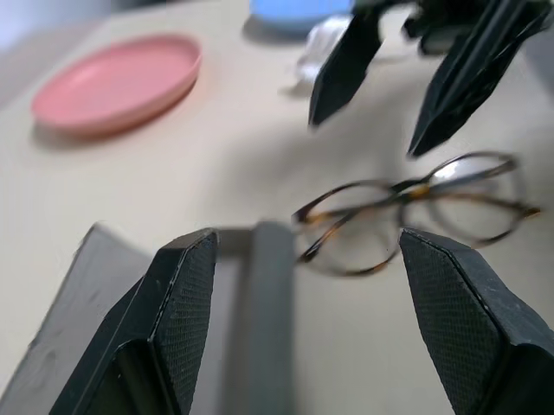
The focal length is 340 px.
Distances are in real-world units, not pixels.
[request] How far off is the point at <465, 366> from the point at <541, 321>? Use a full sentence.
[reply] The distance from the point at <541, 321> to the point at <465, 366> is 0.017 meters.
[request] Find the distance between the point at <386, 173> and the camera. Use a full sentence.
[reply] The depth of the point at <386, 173> is 0.219 meters.
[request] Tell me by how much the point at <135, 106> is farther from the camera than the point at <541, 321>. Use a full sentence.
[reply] How much farther the point at <135, 106> is than the point at <541, 321> from the camera: 0.252 meters.
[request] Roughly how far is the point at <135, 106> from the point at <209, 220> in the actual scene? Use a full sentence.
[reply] The real-world distance between the point at <135, 106> and the point at <209, 220> is approximately 0.162 meters.
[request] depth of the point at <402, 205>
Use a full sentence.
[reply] The camera is separated from the point at <402, 205> by 0.201 meters.
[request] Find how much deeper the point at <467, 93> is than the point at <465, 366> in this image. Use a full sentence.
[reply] Subtracting the depth of the point at <465, 366> from that of the point at <467, 93> gives 0.061 meters.
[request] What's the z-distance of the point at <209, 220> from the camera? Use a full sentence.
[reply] The point at <209, 220> has a depth from the camera of 0.222 meters.
